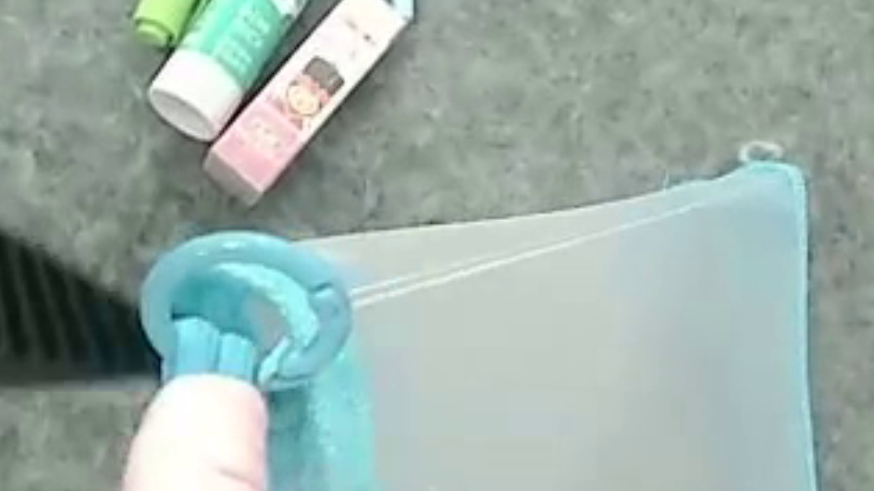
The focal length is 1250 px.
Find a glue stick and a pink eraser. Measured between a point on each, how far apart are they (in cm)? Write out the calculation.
Glue stick: pixel (220, 59), depth ≈ 29.7 cm
Pink eraser: pixel (281, 120), depth ≈ 30.1 cm
Gap in the image plane ≈ 2.0 cm
Depth gap = 30.1 - 29.7 = 0.4 cm
Total distance = √(gap in the image plane² + depth gap²) = √(2.0² + 0.4²) = 2.0 cm
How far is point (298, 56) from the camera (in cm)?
30.3
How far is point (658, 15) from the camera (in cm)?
33.9
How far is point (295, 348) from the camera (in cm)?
15.8
